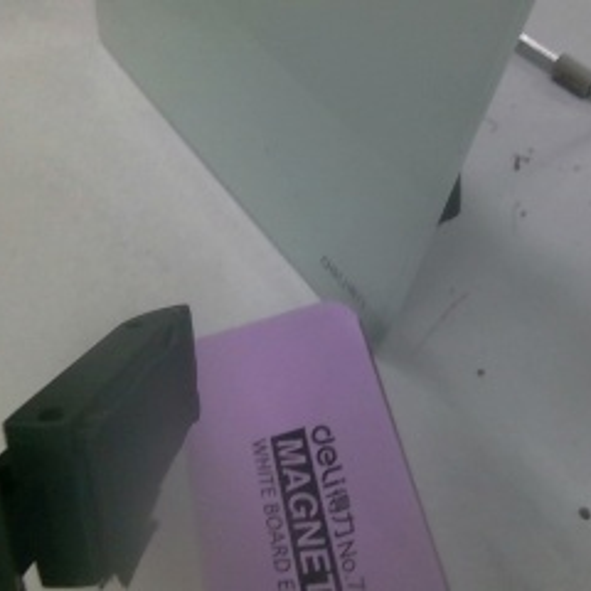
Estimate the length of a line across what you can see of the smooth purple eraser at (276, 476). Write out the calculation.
Real size ≈ 4.9 cm
Opposite edges: (195, 501), (398, 441)
Size in the image = √((398 - 195)² + (501 - 441)²) = 212 px
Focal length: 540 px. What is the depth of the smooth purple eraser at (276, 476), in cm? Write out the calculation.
Distance from the camera = focal length · real size / size in the image = 540 · 4.9 / 212 = 12.5 cm
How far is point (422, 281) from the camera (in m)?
0.183
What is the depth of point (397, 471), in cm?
12.4
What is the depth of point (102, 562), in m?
0.065
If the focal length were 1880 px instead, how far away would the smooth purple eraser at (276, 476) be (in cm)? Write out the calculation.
Distance from the camera = focal length · real size / size in the image = 1880 · 4.9 / 212 = 43.5 cm
